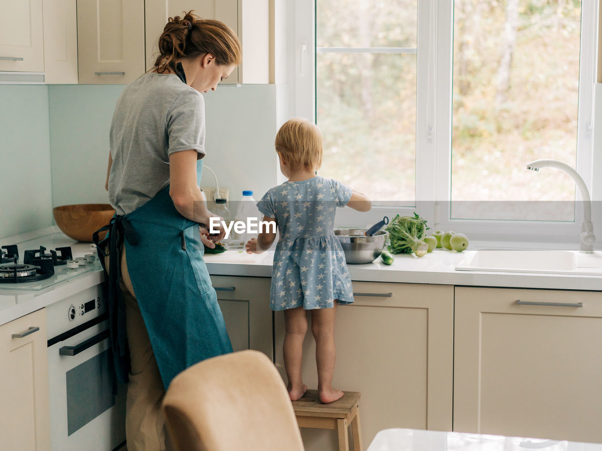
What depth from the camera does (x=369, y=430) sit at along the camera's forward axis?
224 centimetres

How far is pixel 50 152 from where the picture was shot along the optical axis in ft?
9.05

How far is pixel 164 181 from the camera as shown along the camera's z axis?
1874mm

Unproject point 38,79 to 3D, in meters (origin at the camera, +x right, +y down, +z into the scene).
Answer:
(-0.87, -0.48, 2.16)

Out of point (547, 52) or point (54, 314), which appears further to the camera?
point (547, 52)

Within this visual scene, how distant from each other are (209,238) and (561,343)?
116 centimetres

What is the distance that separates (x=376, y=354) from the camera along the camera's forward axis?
86.6 inches

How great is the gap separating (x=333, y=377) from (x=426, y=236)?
2.16 feet

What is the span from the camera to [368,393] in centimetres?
222

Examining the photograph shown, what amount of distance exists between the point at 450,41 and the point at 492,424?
1461 mm

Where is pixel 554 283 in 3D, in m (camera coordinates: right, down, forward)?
(0.78, 0.18, 2.02)

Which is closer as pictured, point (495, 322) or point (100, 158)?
point (495, 322)

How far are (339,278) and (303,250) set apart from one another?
0.49 ft

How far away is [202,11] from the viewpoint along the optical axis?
2321 mm

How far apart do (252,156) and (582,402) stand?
1.48 m

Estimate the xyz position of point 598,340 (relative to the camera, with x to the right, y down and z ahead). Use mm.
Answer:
(916, 356, 2024)

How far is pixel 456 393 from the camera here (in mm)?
2142

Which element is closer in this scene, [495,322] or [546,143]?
[495,322]

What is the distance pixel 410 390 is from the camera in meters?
2.19

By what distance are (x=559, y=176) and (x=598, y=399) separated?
95cm

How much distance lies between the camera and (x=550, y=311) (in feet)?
6.70
